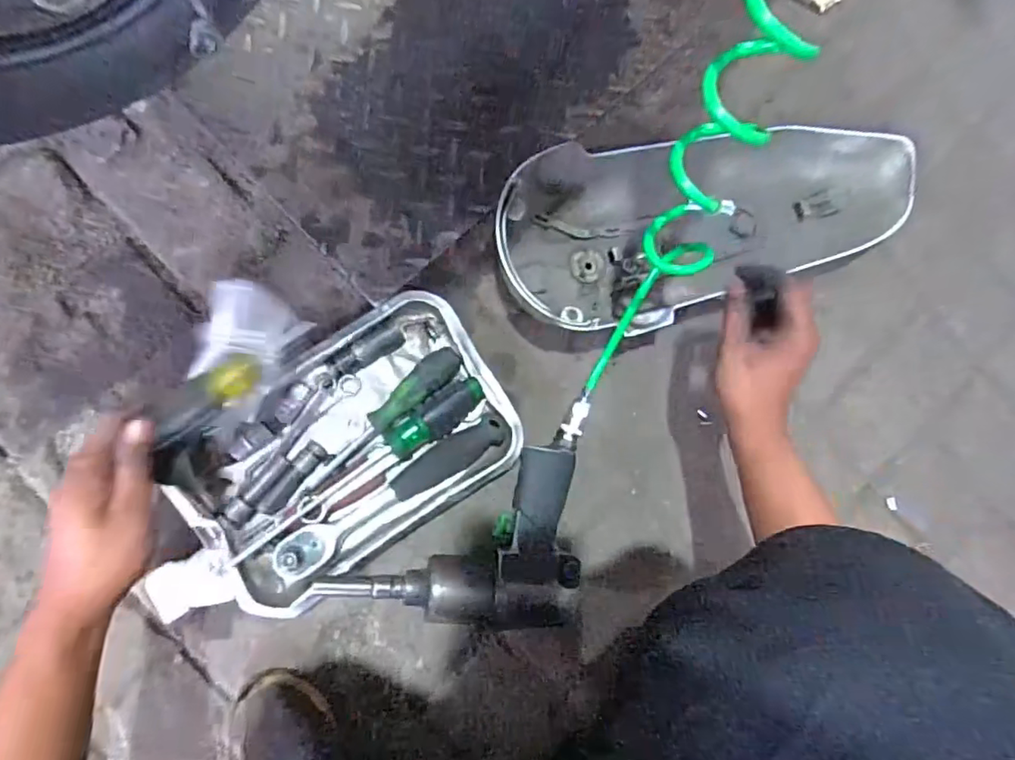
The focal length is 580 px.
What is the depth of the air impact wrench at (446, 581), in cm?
55.9
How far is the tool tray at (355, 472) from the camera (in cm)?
56.4
